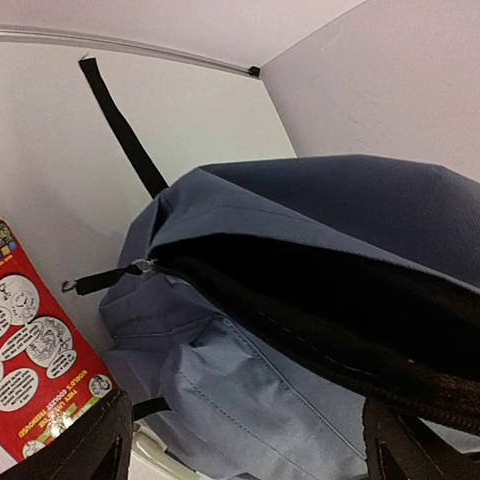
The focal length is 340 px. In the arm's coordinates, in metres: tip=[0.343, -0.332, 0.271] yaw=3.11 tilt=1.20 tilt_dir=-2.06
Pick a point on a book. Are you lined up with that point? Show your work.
Book: at (24, 372)
Going straight down, the gripper lands at: (39, 391)
Gap right in the image ≈ -0.016 m
Gap up in the image ≈ 0.013 m
Image right, in the arm's axes = (cos(yaw), sin(yaw)) = (cos(3.11), sin(3.11)) = (-1.000, 0.032)
Image up, in the arm's axes = (-sin(yaw), cos(yaw)) = (-0.032, -1.000)
Move = gap right * image right + gap up * image up = -0.016 * (-1.000, 0.032) + 0.013 * (-0.032, -1.000) = (0.016, -0.014) m
Target = tip + move = (0.343, -0.332) + (0.016, -0.014) = (0.359, -0.346) m
Length of the move = sqrt(0.016^2 + (-0.014)^2) = 0.021 m
Lined up (within 0.02 m)? 0.021 >= 0.02, so no
